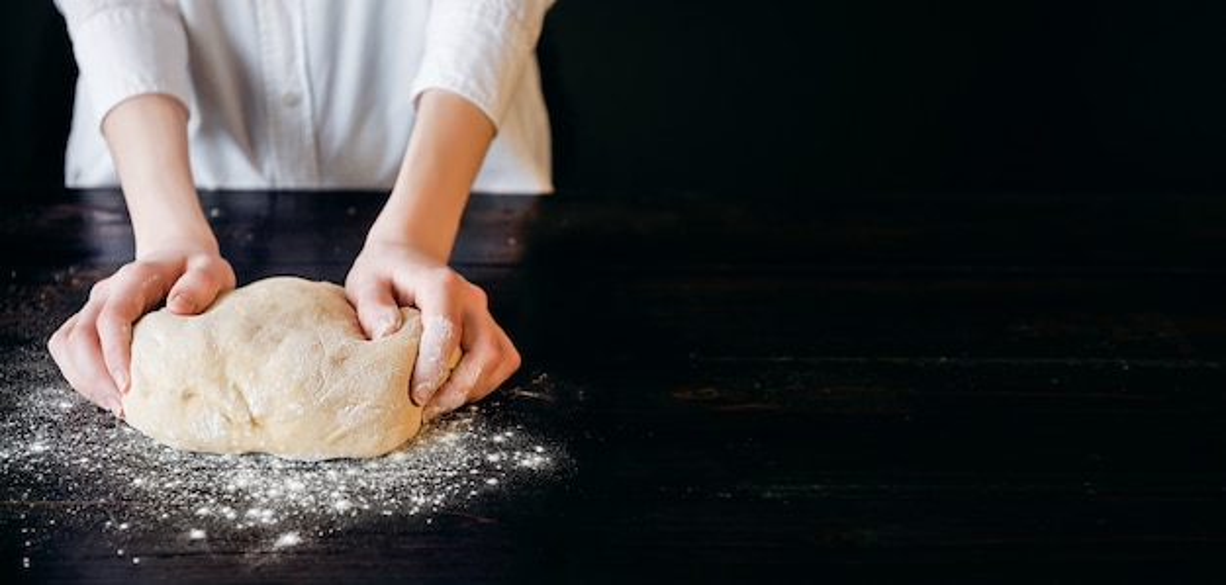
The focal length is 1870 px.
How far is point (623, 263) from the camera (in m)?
1.636
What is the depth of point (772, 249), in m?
1.677
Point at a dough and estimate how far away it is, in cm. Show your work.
Location: (273, 374)
Edges: (132, 370), (406, 378)
Span in pixels = sqrt((406 - 132)^2 + (378 - 370)^2) = 274 px
Actual span ≈ 19.0 cm
Distance = focal length * actual span / span in pixels = 1870 * 19.0 / 274 = 129.7 cm
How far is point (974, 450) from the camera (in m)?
1.307
